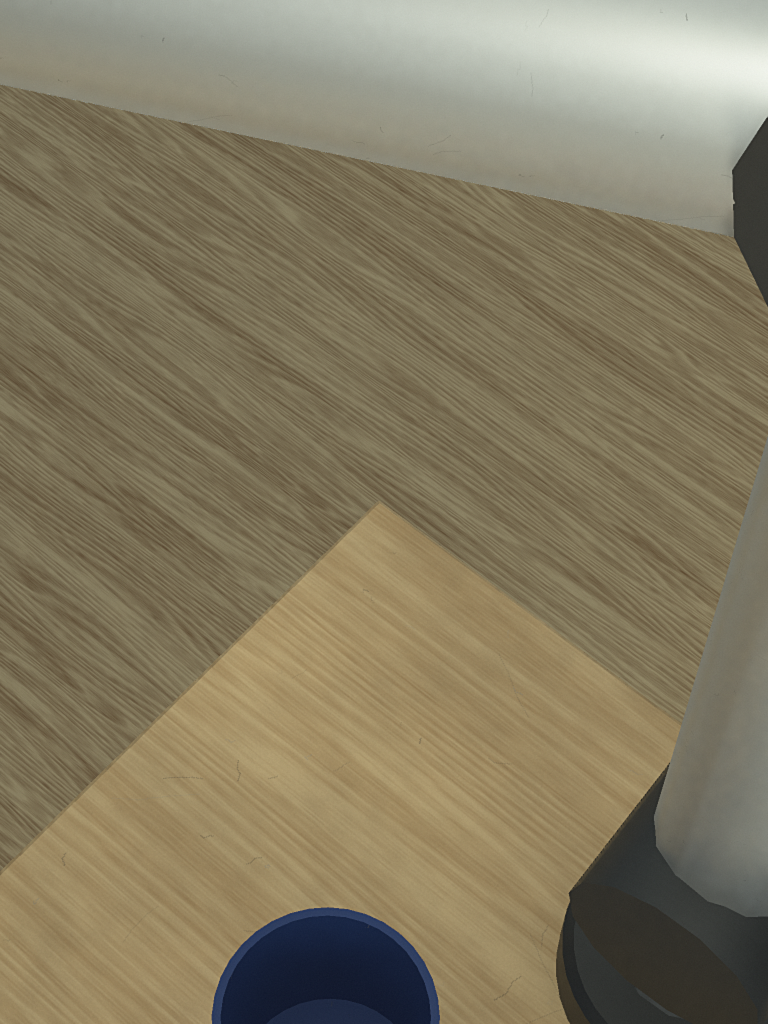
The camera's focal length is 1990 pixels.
Is the gap between the camera and the spot at pixel x=452, y=274 smaller than 500 cm? Reply YES or NO.
Answer: YES
distance from the spot at pixel x=446, y=675 to the spot at pixel x=41, y=952? No need to be exact.
Answer: 20 cm
I want to know how far the spot at pixel x=116, y=517 is from the camera. No need to be exact.
Answer: 192 cm
